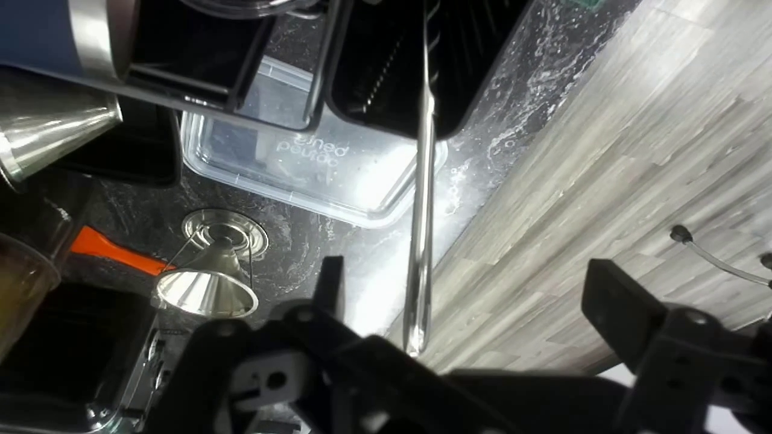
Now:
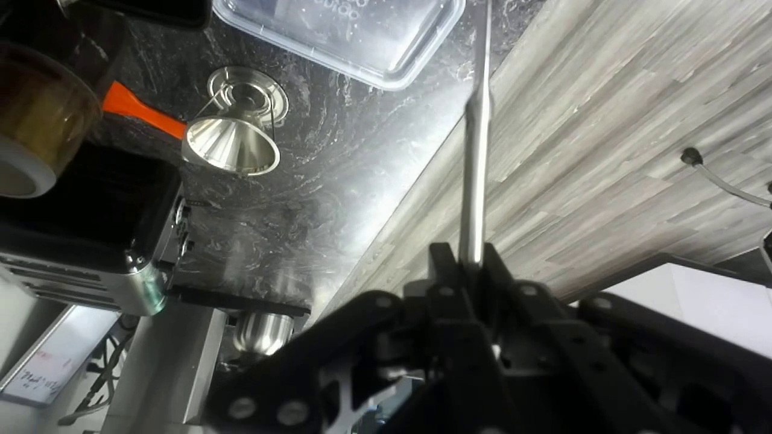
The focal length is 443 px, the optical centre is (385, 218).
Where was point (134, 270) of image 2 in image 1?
[97, 426]
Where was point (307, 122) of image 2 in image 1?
[289, 255]
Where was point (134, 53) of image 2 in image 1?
[104, 200]
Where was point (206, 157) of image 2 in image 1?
[179, 303]
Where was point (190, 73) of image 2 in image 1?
[164, 216]
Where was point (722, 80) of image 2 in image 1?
[699, 162]
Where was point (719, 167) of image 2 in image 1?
[709, 243]
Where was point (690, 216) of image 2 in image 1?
[688, 291]
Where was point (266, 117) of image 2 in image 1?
[245, 252]
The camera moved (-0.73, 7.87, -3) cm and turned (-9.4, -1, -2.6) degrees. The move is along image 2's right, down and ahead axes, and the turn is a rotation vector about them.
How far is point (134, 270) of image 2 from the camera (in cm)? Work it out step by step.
In image 1: (97, 426)
Lens distortion: small
With the camera's turn undone = (97, 426) rotated by (9.4, 1, 2.6) degrees = (117, 329)
Parallax in y = 329 − 270 = 59 px
Pixels from centre = 329 − 218 = 111 px
Depth = (focal length × move down − pixels from centre × move ahead) ÷ parallax = (443 × 7.87 − 111 × (-3)) ÷ 59 = (3486.41 − (-333)) ÷ 59 = 3819.41 ÷ 59 = 64.7 cm
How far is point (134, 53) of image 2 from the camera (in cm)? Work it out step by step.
In image 1: (104, 200)
Lens distortion: small
With the camera's turn undone = (104, 200) rotated by (9.4, 1, 2.6) degrees = (111, 114)
Parallax in y = 114 − 53 = 61 px
Pixels from centre = 114 − 218 = -104 px
Depth = (focal length × move down − pixels from centre × move ahead) ÷ parallax = (443 × 7.87 − (-104) × (-3)) ÷ 61 = (3486.41 − 312) ÷ 61 = 3174.41 ÷ 61 = 52.0 cm
